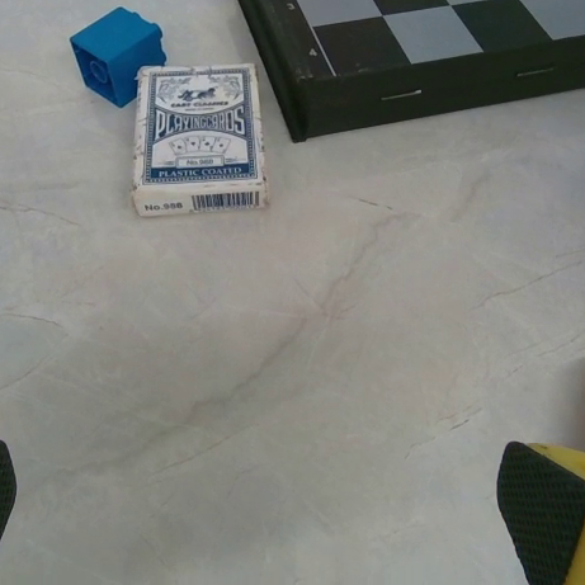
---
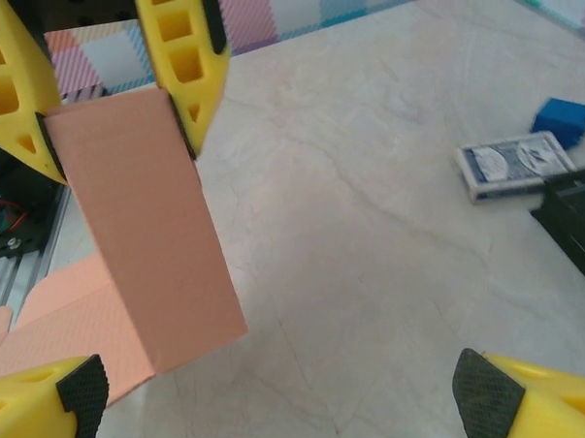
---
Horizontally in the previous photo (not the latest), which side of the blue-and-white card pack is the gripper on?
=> Right.
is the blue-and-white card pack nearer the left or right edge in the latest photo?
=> Right.
